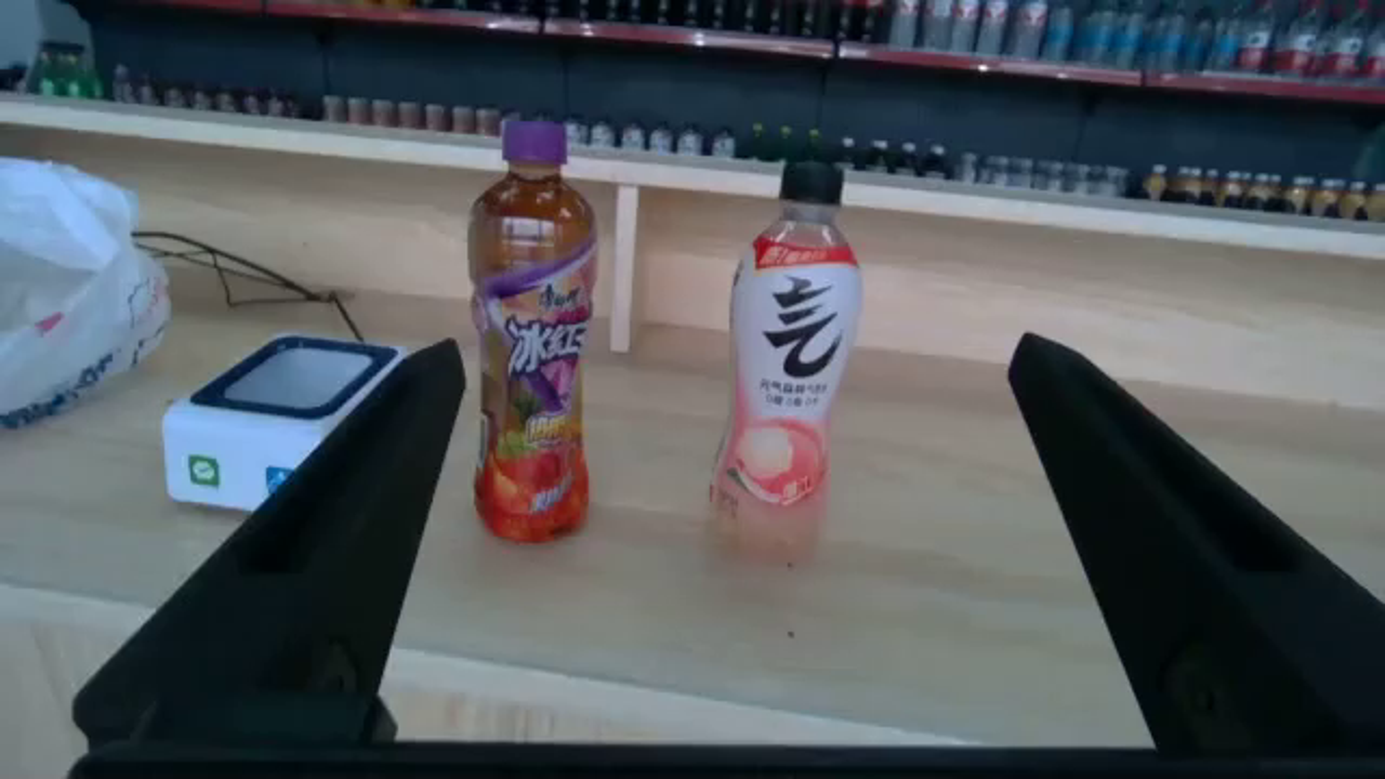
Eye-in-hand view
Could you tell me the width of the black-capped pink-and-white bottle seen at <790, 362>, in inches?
About 2.2 inches across.

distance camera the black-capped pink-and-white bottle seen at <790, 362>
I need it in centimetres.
The black-capped pink-and-white bottle seen at <790, 362> sits about 34.6 centimetres away.

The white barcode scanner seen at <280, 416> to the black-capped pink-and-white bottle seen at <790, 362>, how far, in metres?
Roughly 0.274 metres in a straight line.

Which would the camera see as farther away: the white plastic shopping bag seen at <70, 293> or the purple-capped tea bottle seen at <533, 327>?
The white plastic shopping bag sits farther back.

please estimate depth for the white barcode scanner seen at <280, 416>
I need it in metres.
0.378 metres or so.

